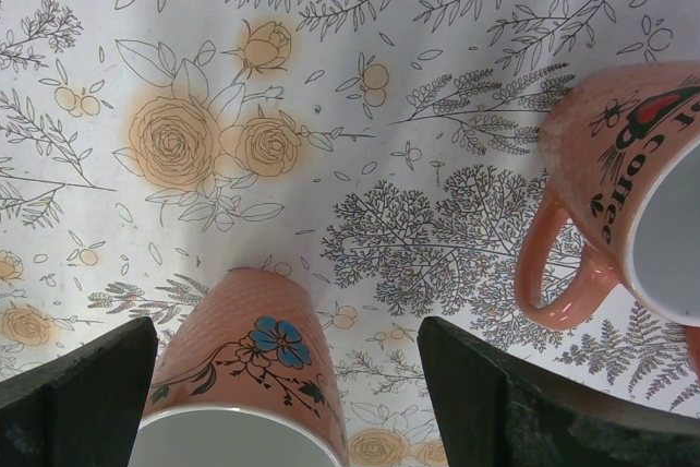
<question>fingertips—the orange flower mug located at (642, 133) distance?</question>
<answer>4.4 inches</answer>
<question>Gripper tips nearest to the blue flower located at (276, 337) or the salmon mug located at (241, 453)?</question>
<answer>the blue flower</answer>
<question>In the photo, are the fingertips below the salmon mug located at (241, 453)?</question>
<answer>no</answer>
